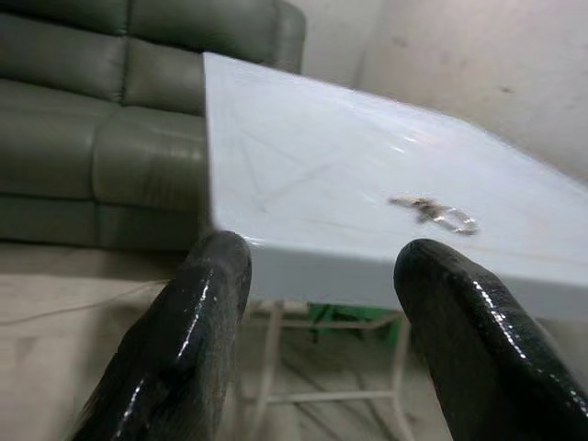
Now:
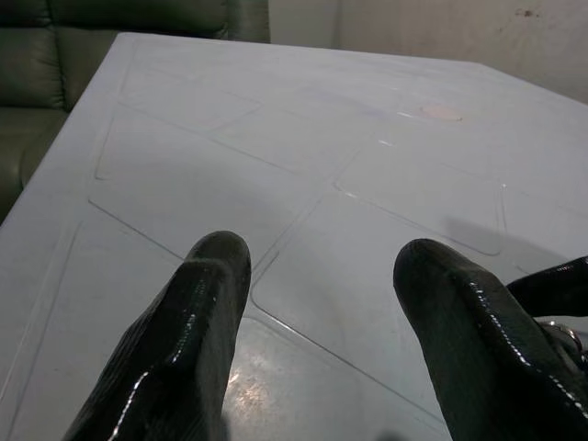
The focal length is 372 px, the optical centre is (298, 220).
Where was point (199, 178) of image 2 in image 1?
[298, 140]
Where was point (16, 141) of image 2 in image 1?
[90, 121]
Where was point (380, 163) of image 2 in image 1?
[393, 155]
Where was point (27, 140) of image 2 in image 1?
[98, 121]
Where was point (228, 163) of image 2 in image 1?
[310, 137]
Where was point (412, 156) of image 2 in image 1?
[412, 156]
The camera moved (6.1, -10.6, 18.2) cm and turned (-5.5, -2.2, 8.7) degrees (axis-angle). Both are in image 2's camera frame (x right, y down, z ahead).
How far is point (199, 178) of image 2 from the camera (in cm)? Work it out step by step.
Match in image 1: (298, 140)
Lens distortion: small
Corrected for the turn = (298, 140) rotated by (5.5, 2.2, -8.7) degrees = (297, 102)
Disparity in x = 297 - 199 = 98 px
Pixels from centre = 297 - 298 = -1 px
Depth = (focal length × move right - pixels from centre × move ahead) / disparity = (372 × 6.1 - (-1) × 18.2) / 98 = (2269.2 - (-18.2)) / 98 = 2287.4 / 98 = 23.3 cm
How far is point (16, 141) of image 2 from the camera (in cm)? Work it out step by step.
Match in image 1: (90, 121)
Lens distortion: small
Corrected for the turn = (90, 121) rotated by (5.5, 2.2, -8.7) degrees = (88, 117)
Disparity in x = 88 - 16 = 72 px
Pixels from centre = 88 - 298 = -210 px
Depth = (focal length × move right - pixels from centre × move ahead) / disparity = (372 × 6.1 - (-210) × 18.2) / 72 = (2269.2 - (-3822)) / 72 = 6091.2 / 72 = 84.6 cm
